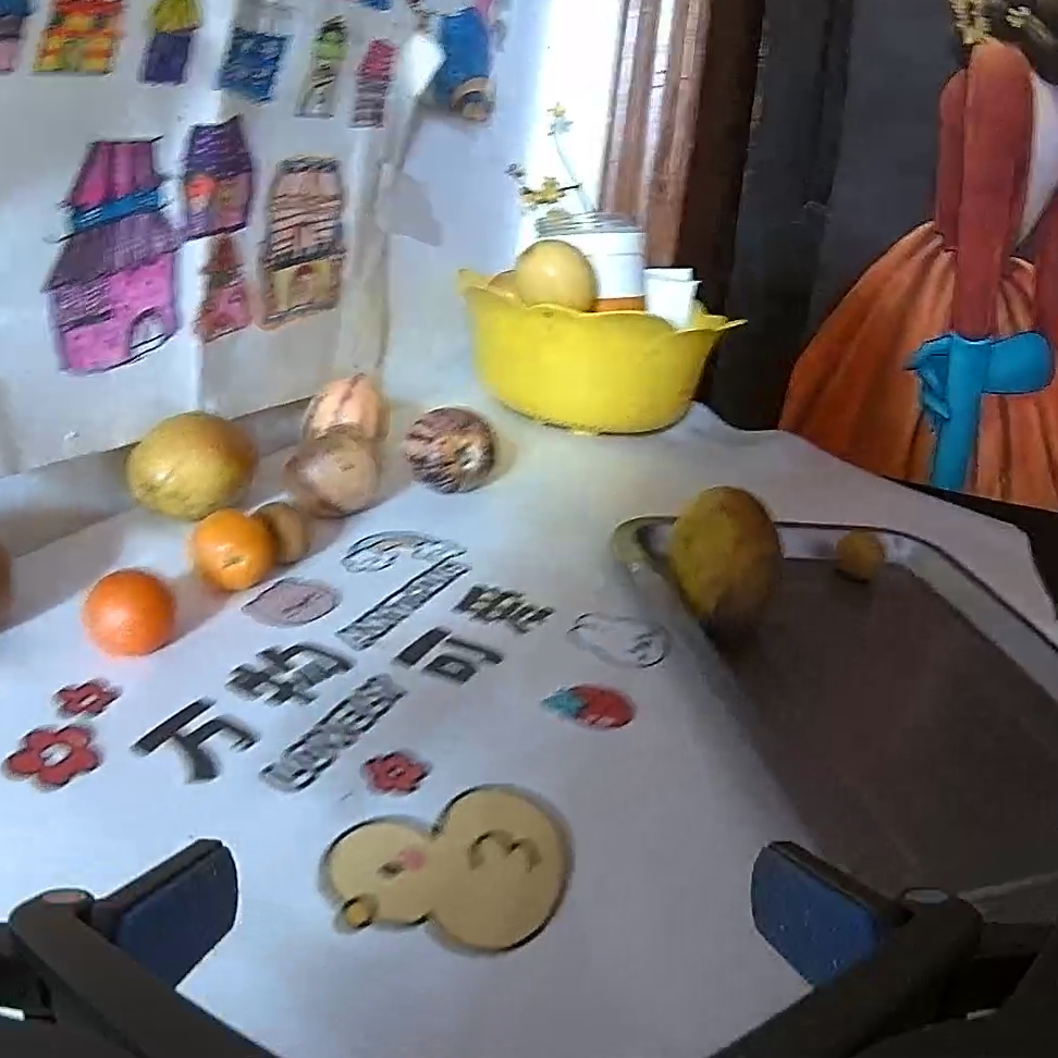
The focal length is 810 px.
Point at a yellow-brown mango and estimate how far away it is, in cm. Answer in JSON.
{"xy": [727, 557], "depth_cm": 31.8}
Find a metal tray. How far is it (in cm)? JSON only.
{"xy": [956, 726], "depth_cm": 28.7}
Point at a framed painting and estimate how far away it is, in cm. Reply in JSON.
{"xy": [999, 225], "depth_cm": 76.8}
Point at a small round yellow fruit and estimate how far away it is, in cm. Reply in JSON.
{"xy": [860, 554], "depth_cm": 38.9}
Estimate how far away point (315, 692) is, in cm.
26.5
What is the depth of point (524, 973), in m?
0.178
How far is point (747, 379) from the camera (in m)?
0.869
